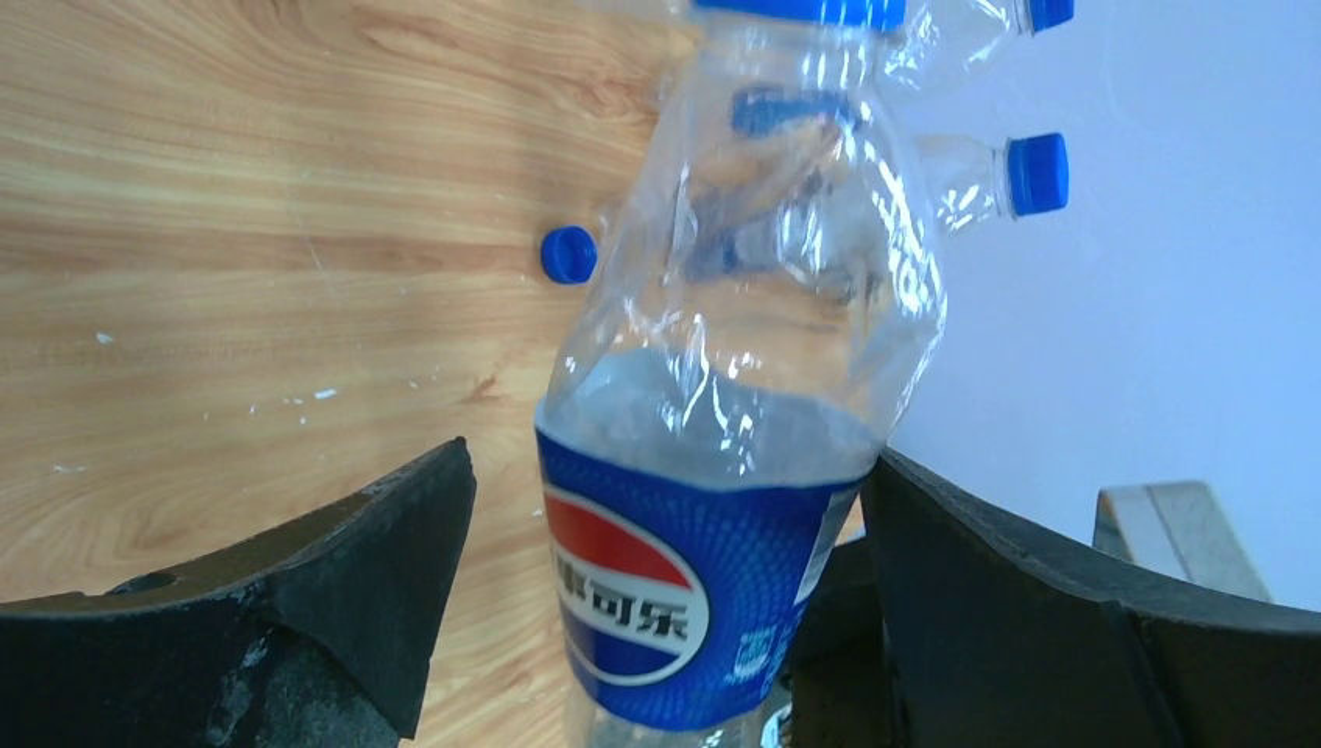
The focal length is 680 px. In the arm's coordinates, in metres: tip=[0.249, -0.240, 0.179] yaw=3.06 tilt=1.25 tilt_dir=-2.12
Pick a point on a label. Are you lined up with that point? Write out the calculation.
Label: pixel (690, 564)
Spot straight below the gripper: (299, 455)
Gap right in the image ≈ -0.010 m, ignoring height (the point only appears right of the landing spot because of the viewpoint)
Gap up in the image ≈ -0.021 m
Image right, in the arm's axes = (cos(yaw), sin(yaw)) = (cos(3.06), sin(3.06)) = (-0.997, 0.082)
Image up, in the arm's axes = (-sin(yaw), cos(yaw)) = (-0.082, -0.997)
Move = gap right · image right + gap up · image up = -0.010 · (-0.997, 0.082) + (-0.021) · (-0.082, -0.997) = (0.012, 0.020) m
New position = tip + move = (0.249, -0.240) + (0.012, 0.020) = (0.261, -0.220) m
Distance to move = √(0.012² + 0.020²) = 0.023 m
Lined up (within 0.02 m)? 0.023 ≥ 0.02, so no
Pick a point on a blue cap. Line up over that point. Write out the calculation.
Blue cap: pixel (1033, 155)
Spot straight below the gripper: (299, 455)
Gap right in the image ≈ 0.157 m
Gap up in the image ≈ 0.116 m
Image right, in the arm's axes = (cos(yaw), sin(yaw)) = (cos(3.06), sin(3.06)) = (-0.997, 0.082)
Image up, in the arm's axes = (-sin(yaw), cos(yaw)) = (-0.082, -0.997)
Move = gap right · image right + gap up · image up = 0.157 · (-0.997, 0.082) + 0.116 · (-0.082, -0.997) = (-0.166, -0.103) m
New position = tip + move = (0.249, -0.240) + (-0.166, -0.103) = (0.083, -0.343) m
Distance to move = √((-0.166)² + (-0.103)²) = 0.195 m
Lined up before the move (within 0.02 m)? 0.195 ≥ 0.02, so no
